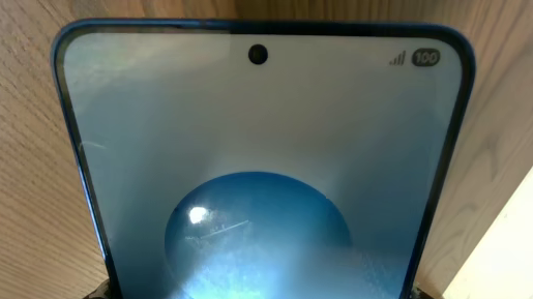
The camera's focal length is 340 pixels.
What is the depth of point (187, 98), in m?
0.062
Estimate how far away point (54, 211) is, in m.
0.174
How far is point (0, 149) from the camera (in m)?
0.139
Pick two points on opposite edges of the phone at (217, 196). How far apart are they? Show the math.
Actual size: about 7.5 cm
Opposite edges: (86, 196), (438, 196)
Apparent size = 438 - 86 = 352 px
